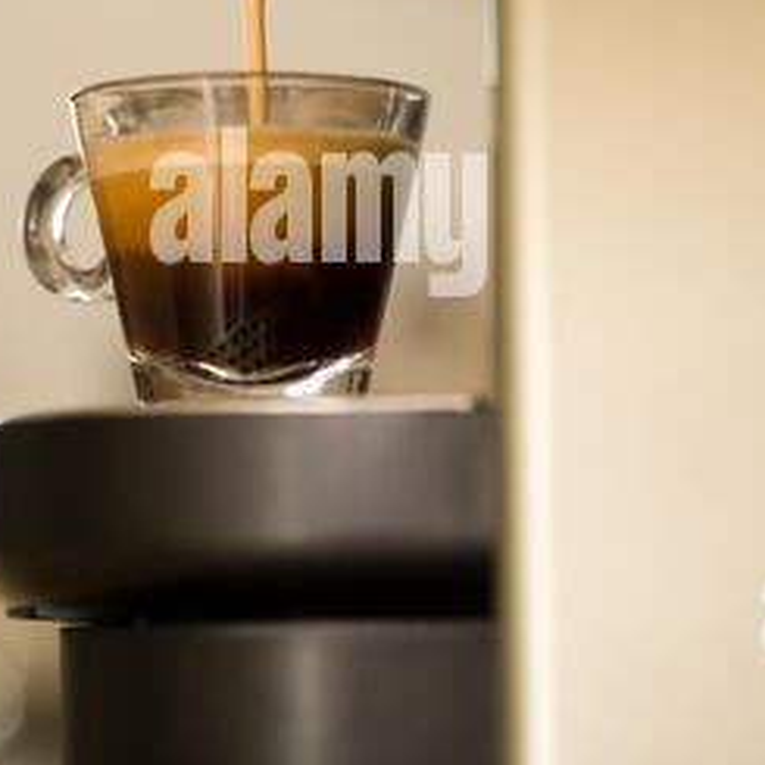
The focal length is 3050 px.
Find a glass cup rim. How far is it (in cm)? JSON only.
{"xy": [248, 79], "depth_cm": 55.8}
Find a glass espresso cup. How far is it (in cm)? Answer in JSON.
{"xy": [238, 226], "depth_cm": 54.6}
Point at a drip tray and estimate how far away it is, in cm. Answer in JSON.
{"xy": [238, 510], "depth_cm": 47.1}
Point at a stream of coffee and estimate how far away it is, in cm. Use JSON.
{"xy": [254, 26], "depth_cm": 58.3}
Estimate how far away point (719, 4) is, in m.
0.456
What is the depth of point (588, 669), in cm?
44.6
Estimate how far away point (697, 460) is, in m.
0.449
